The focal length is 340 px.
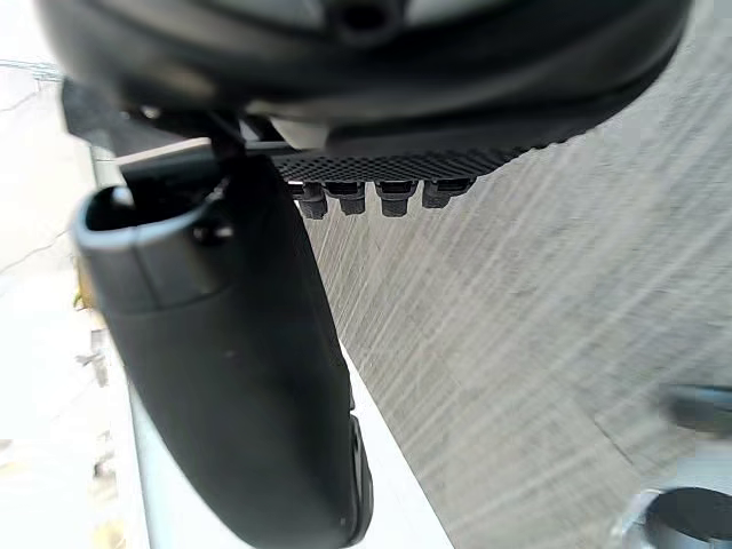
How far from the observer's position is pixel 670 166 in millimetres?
498

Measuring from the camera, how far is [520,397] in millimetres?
741

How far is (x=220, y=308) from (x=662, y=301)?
666 millimetres

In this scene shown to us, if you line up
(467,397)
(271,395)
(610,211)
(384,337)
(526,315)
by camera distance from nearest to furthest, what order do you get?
(271,395), (610,211), (526,315), (467,397), (384,337)

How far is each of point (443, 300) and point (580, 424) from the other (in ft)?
1.286

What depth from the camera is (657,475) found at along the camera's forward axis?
553 millimetres

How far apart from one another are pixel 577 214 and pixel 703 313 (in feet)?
0.767

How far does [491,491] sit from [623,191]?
2.373ft

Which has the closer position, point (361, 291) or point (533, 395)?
point (533, 395)

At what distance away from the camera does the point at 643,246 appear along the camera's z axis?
537 mm

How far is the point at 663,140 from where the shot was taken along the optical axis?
1.642ft

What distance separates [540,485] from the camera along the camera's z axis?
0.729 m

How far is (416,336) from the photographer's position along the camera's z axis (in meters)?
0.999

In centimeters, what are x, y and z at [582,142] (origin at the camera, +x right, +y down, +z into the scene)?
(36.1, -23.8, 58.7)

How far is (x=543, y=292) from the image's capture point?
672 mm

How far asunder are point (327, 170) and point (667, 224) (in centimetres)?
61.9

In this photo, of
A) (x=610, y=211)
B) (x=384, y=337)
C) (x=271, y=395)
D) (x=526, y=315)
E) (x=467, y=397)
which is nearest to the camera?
(x=271, y=395)

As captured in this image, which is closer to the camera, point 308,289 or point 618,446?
point 308,289

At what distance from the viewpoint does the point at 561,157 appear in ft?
2.028

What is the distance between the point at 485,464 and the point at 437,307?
1.315ft

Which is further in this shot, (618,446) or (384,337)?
(384,337)

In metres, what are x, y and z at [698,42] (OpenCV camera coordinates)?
(0.447, -0.327, 0.451)

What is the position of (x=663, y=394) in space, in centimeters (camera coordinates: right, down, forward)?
(45.8, 17.6, 53.6)
